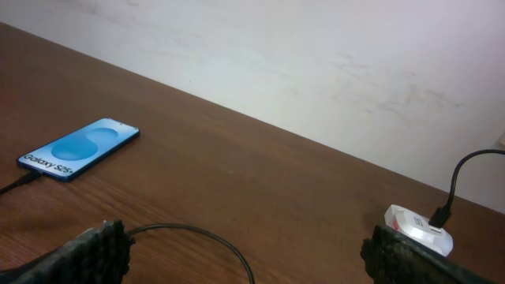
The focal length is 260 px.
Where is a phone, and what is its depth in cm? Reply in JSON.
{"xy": [61, 160], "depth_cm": 33.6}
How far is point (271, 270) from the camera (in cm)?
28.6
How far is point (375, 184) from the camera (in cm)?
52.1
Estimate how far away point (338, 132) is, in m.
0.60
